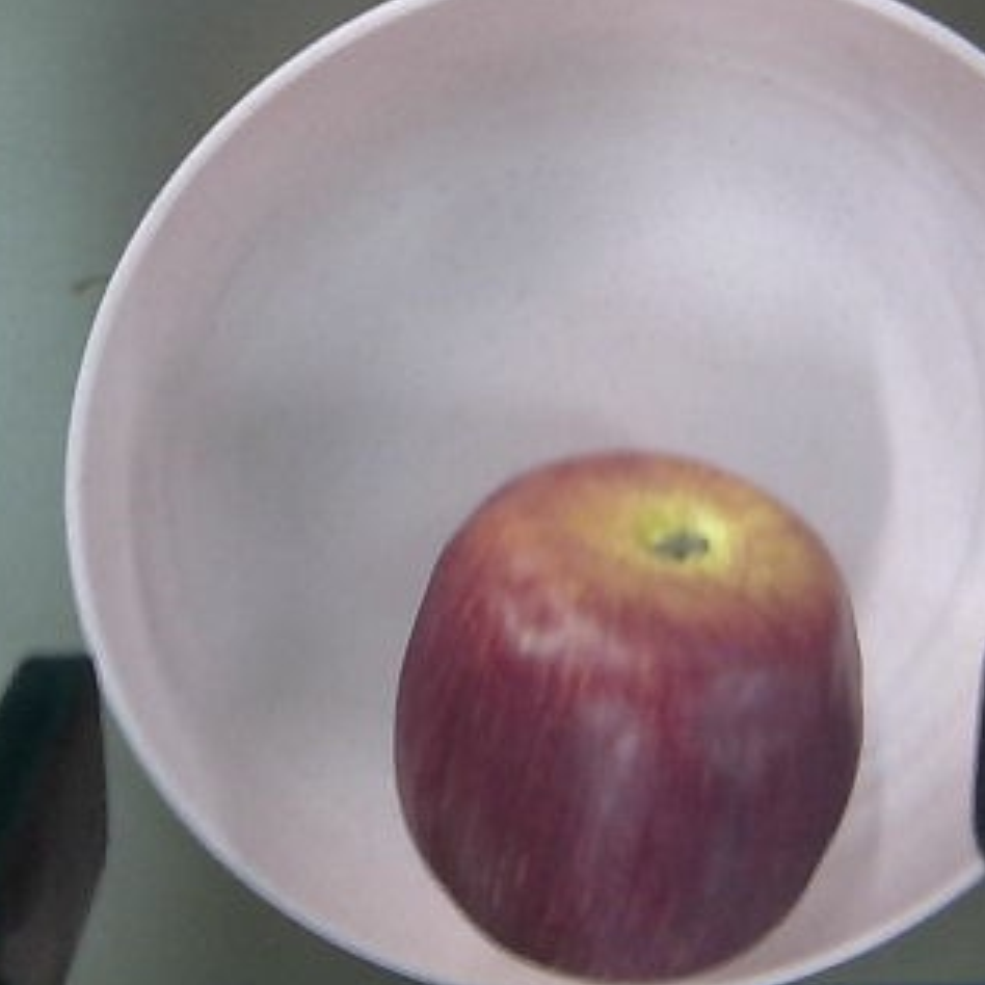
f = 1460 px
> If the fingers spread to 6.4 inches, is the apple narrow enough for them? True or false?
true
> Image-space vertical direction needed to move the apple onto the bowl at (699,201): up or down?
up
